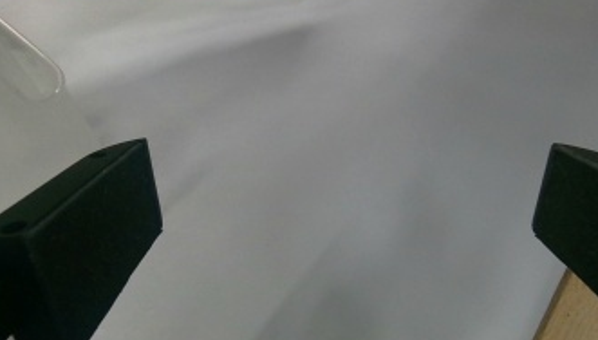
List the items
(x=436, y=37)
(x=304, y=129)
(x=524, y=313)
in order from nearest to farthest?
(x=524, y=313)
(x=304, y=129)
(x=436, y=37)

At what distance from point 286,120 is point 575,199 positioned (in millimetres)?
141

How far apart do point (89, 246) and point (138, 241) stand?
0.014 metres

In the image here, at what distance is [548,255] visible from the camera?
146mm

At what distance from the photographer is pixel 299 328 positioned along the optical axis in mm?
141

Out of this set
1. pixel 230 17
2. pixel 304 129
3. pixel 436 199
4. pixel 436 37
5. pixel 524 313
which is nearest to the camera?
pixel 524 313

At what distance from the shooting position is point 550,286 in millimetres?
139

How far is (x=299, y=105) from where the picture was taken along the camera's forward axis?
206 mm

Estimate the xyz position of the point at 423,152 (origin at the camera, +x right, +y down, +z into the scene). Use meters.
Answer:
(0.058, -0.008, 0.180)

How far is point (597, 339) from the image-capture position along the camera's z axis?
0.127 m

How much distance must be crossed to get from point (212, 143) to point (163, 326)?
0.087 m

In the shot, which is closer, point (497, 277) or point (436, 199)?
point (497, 277)

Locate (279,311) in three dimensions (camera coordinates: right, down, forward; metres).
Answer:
(-0.007, 0.052, 0.145)

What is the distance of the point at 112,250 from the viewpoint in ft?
0.243

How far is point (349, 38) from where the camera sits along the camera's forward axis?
235 mm

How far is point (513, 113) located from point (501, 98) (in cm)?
1.1

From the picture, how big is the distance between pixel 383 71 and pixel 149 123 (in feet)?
0.425

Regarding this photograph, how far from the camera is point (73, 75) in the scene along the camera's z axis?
0.792ft

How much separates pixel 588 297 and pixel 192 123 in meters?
0.188

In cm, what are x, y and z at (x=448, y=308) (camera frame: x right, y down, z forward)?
(5.4, 5.0, 13.9)

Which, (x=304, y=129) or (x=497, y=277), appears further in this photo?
(x=304, y=129)

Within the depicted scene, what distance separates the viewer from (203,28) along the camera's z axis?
25.7cm

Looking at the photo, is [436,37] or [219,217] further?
[436,37]
